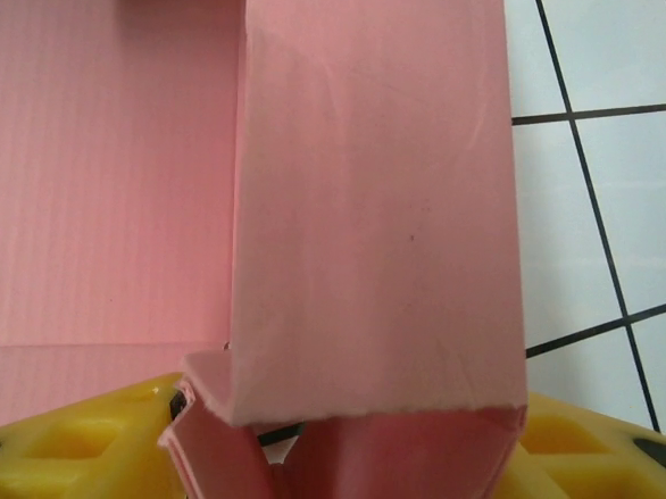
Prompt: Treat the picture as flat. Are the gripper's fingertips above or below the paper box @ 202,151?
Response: below

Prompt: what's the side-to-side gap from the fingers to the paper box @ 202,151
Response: 1.5 in to the left

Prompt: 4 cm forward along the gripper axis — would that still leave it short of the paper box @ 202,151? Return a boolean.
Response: true

